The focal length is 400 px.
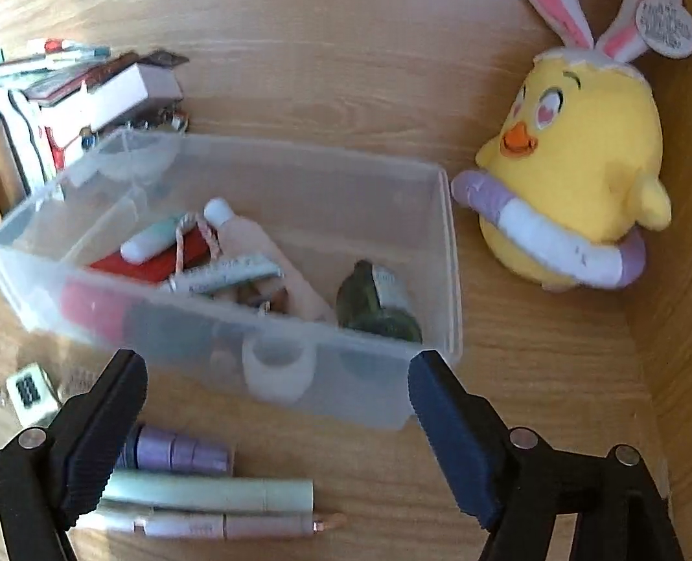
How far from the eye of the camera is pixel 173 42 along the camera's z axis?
1.019 feet

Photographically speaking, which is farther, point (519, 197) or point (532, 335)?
point (532, 335)

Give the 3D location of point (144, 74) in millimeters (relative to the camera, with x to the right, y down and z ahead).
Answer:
(-167, -178, 279)

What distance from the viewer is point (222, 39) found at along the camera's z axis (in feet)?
1.015

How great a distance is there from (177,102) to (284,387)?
12.29 inches

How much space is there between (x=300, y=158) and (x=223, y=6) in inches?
7.10

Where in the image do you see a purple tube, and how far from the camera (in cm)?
(183,456), 15.5 cm

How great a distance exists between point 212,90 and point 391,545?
15.40 inches

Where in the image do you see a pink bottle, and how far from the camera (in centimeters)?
[257, 246], 26.6 centimeters

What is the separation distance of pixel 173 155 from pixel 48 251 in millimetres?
121

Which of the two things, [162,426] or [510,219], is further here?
[510,219]

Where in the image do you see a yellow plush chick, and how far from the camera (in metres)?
(575, 175), 0.210 metres

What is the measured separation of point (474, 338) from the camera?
0.249m

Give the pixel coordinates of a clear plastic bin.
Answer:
(442, 278)

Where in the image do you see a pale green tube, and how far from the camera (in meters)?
[212, 495], 0.150 meters

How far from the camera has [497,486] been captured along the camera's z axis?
6.7cm

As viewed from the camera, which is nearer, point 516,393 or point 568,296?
point 516,393

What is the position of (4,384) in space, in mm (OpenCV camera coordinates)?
(-204, 70, 173)

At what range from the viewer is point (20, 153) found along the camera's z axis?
26.4cm

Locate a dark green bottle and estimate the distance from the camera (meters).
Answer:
[377,304], 0.193 meters

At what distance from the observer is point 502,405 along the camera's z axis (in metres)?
0.214

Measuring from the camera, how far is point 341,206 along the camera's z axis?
28.7 cm

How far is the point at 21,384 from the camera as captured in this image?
16.2cm
